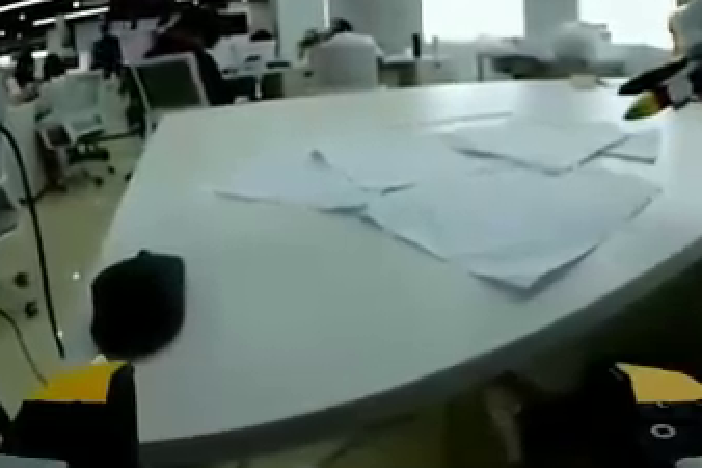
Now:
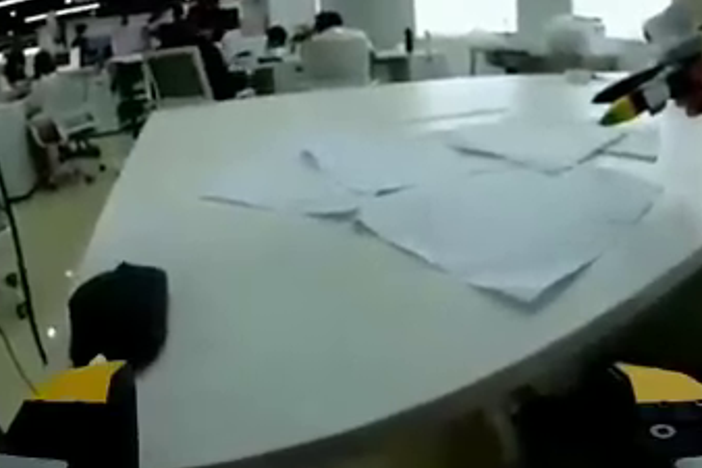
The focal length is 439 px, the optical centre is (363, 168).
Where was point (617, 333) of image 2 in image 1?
[610, 324]
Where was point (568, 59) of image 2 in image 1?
[573, 64]
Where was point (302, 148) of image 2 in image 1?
[312, 148]
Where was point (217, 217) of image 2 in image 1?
[230, 212]
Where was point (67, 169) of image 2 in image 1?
[76, 171]
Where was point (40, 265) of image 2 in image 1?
[54, 259]
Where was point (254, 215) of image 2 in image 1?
[266, 210]
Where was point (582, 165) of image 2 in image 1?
[583, 166]
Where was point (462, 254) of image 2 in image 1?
[463, 246]
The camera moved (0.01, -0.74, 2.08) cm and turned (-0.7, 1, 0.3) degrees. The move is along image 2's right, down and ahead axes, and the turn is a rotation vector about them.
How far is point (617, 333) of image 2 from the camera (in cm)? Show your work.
Match in image 1: (610, 324)
Lens distortion: too large to triangulate
Depth by eye ≈ 23.7 cm
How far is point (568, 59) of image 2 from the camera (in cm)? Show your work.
Match in image 1: (573, 64)
Lens distortion: too large to triangulate
Depth by eye ≈ 261.9 cm
